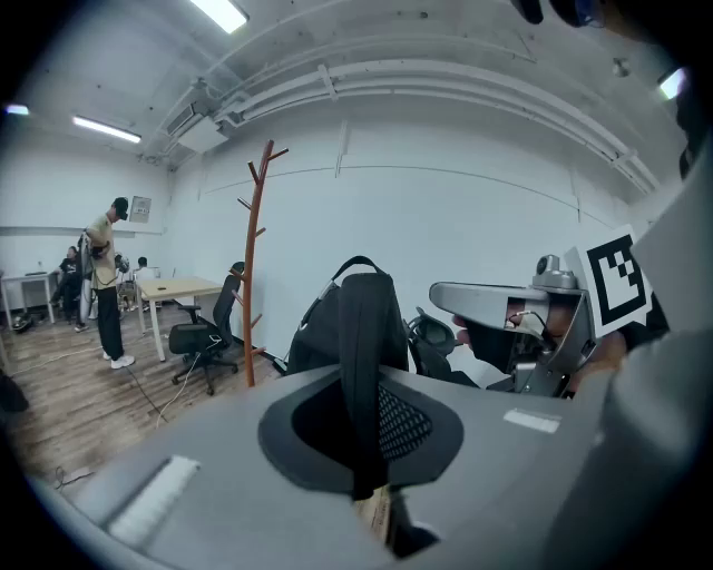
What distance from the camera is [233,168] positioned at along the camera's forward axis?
179.7 cm

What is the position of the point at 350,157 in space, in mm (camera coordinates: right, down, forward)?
(-62, -1224, 1408)

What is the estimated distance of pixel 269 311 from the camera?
5.707ft

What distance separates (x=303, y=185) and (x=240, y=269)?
1.054 metres

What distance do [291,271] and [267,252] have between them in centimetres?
38.0

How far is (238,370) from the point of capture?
1454 mm

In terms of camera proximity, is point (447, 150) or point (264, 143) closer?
point (447, 150)

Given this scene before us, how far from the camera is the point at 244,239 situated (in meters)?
1.774

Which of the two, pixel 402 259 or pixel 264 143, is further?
pixel 264 143

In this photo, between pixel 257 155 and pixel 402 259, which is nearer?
pixel 402 259

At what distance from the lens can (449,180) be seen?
3.984ft

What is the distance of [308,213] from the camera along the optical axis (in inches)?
60.83

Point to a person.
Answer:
[108, 284]

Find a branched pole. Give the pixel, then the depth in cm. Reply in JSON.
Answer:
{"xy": [250, 256], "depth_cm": 58.5}

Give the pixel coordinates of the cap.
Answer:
[359, 323]

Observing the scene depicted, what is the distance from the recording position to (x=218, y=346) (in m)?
1.203

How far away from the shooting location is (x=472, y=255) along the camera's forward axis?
1.221 m

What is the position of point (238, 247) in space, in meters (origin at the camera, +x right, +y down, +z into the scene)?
(-1.450, -0.442, 1.805)

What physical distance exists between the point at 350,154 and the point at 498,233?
1.539 m

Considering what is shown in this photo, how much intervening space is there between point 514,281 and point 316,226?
1.857m
